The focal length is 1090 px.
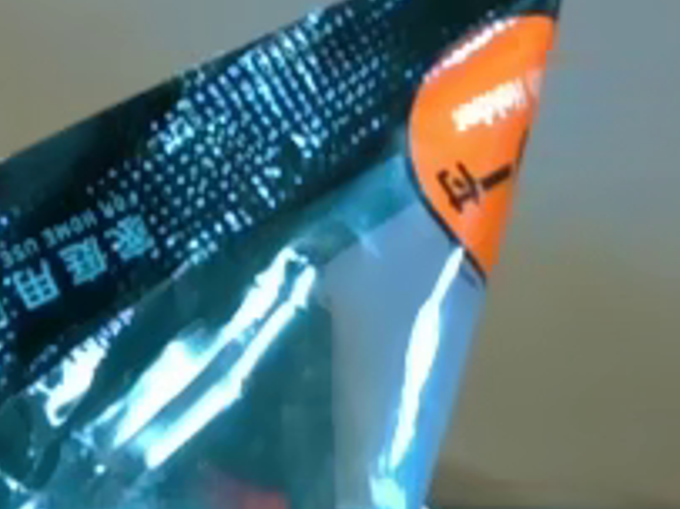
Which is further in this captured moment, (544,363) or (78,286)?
(544,363)

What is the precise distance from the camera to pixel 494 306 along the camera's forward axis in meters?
0.294

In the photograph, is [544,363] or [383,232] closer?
[383,232]

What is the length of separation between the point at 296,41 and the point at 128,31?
0.199 meters

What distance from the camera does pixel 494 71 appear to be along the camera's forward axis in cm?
7.7

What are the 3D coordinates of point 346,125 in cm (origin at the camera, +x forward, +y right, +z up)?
(7.6, 0.0, 0.9)

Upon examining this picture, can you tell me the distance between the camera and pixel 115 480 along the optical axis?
0.073 metres

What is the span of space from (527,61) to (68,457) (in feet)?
0.138

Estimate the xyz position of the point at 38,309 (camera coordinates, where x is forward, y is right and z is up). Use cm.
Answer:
(7.2, -2.0, -0.4)

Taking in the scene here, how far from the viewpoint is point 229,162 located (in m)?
0.074

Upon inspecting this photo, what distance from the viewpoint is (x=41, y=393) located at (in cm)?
7.2

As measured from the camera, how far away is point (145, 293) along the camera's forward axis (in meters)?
0.074

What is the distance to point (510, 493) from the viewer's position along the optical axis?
0.343 meters

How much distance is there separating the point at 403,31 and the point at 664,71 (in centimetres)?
17.6

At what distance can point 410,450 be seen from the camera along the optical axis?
3.00 inches

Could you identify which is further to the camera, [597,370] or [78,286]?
[597,370]

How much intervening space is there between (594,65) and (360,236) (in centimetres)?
17.7

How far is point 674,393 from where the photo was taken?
0.979 feet

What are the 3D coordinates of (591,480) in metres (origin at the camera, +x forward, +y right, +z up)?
(0.329, 0.075, -0.068)

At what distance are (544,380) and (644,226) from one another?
61 mm
